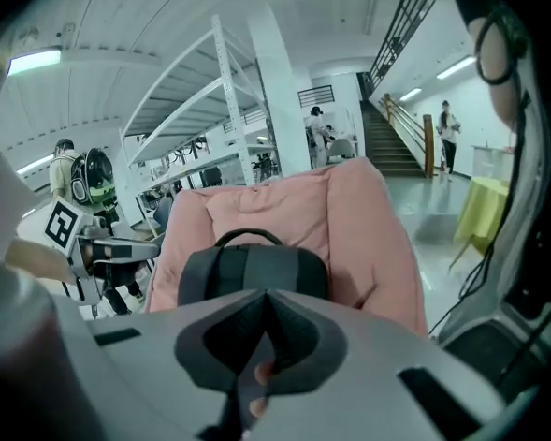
- Please identify which of the surface at (x=188, y=211) and the surface at (x=194, y=111) is nearest the camera. Tell me briefly.
- The surface at (x=188, y=211) sits closer.
- Are the camera and the surface at (x=149, y=271) separated by more than 90cm?
- Yep.
- Estimate the distance from the camera to the surface at (x=246, y=91). Tell me briefly.
- About 77.5cm.
